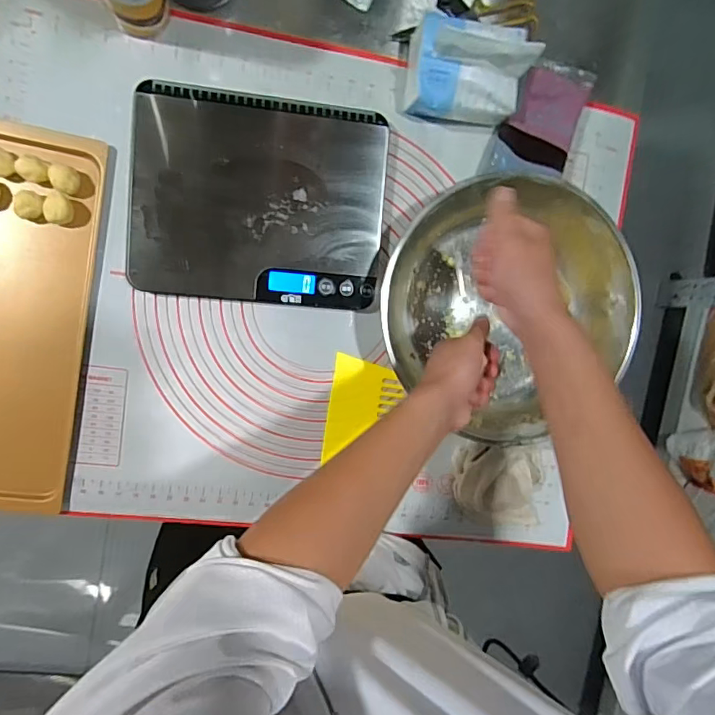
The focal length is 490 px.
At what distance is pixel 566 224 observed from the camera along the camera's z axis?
25.33 inches

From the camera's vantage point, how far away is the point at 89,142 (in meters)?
0.553

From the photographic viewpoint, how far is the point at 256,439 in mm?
617

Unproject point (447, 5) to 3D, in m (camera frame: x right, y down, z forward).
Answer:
(0.110, -0.431, 0.602)

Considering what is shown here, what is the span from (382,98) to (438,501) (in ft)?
1.699

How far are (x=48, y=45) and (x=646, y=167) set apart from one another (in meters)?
1.909

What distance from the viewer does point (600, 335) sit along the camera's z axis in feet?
2.073

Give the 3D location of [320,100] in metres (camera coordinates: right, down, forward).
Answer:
(-0.045, -0.309, 0.589)

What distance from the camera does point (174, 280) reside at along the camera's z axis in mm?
566

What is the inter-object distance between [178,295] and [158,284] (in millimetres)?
29

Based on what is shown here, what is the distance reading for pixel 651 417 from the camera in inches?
60.11

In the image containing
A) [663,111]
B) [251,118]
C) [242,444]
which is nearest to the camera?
[251,118]

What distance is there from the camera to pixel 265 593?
28.2cm

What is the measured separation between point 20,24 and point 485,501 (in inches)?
29.95

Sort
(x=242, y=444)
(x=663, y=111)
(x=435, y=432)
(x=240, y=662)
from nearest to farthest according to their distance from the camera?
(x=240, y=662), (x=435, y=432), (x=242, y=444), (x=663, y=111)

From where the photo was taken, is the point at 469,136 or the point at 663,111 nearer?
the point at 469,136

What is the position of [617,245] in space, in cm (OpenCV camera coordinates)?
(31.1, -13.4, 59.1)

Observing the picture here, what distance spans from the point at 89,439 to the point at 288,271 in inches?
12.27

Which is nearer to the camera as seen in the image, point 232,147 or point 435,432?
point 435,432

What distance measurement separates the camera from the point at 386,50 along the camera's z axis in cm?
59.7

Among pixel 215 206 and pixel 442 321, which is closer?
pixel 215 206

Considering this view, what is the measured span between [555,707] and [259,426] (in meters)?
0.415

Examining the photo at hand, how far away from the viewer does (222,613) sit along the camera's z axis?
26.8 centimetres
